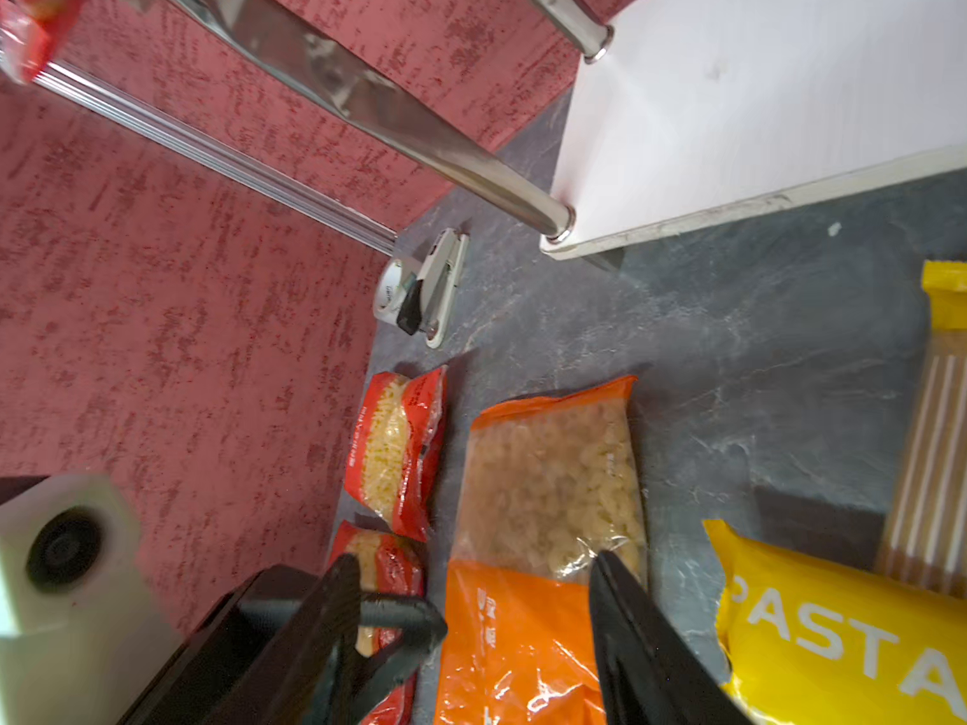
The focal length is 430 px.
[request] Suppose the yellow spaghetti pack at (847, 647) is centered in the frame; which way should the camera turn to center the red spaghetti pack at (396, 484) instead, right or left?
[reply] Left.
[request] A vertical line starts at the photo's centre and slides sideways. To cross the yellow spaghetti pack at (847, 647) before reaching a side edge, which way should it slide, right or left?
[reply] Right.
